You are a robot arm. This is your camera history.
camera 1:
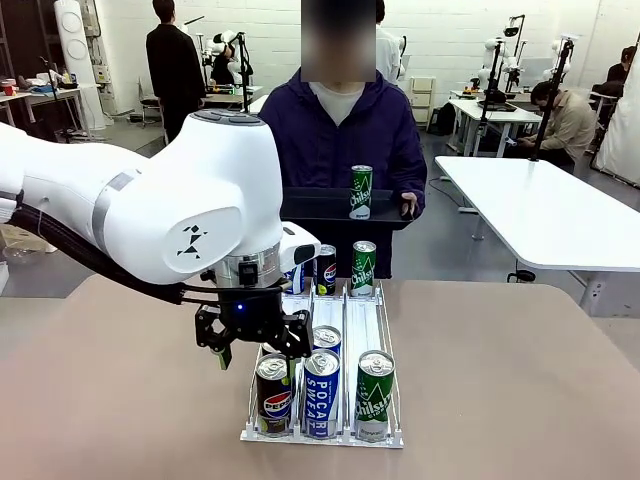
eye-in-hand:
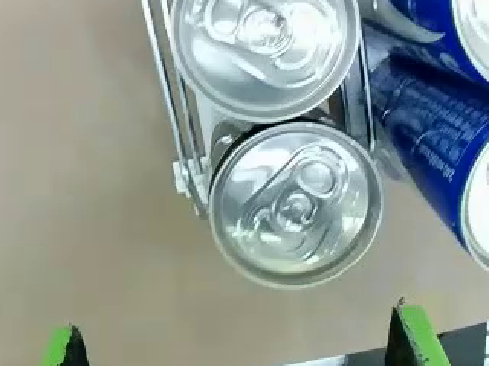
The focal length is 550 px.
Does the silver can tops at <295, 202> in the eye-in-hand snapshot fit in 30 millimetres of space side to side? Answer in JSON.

{"value": false}

